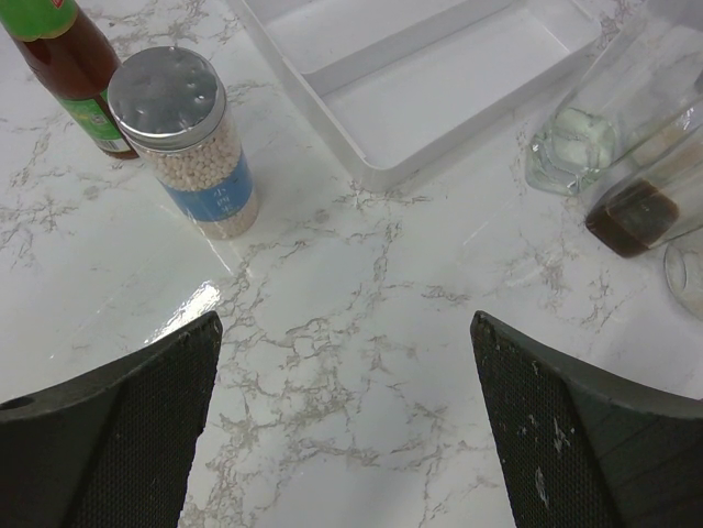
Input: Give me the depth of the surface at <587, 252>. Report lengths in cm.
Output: The surface at <587, 252> sits about 37.2 centimetres away.
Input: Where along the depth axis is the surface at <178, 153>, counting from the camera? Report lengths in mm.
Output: Maybe 227 millimetres.
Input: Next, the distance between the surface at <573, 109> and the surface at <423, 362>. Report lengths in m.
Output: Roughly 0.240 metres.
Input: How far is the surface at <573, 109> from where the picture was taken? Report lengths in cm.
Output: Around 34.9 centimetres.
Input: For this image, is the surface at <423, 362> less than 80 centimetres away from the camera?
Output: Yes.
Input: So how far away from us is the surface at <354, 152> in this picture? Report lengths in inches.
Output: The depth is 13.4 inches.
